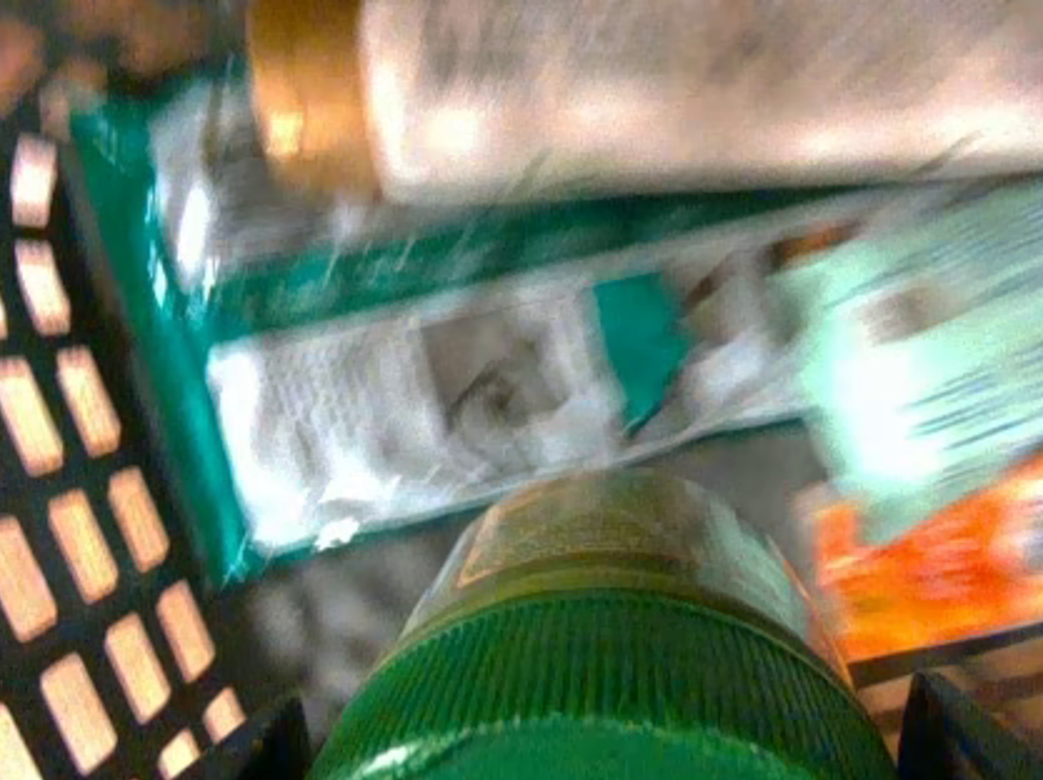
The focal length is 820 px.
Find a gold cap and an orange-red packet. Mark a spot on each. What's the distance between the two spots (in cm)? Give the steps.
Gold cap: pixel (308, 86), depth ≈ 18.1 cm
Orange-red packet: pixel (1001, 566), depth ≈ 23.3 cm
Gap in the image plane ≈ 21.5 cm
Depth gap = 23.3 − 18.1 = 5.2 cm
Straight-line distance = √(gap in the image plane² + depth gap²) = √(21.5² + 5.2²) = 22.1 cm
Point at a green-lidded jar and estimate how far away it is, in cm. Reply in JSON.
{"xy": [601, 741], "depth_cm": 6.3}
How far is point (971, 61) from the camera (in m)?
0.194
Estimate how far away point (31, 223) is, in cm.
21.1
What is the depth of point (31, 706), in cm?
17.9
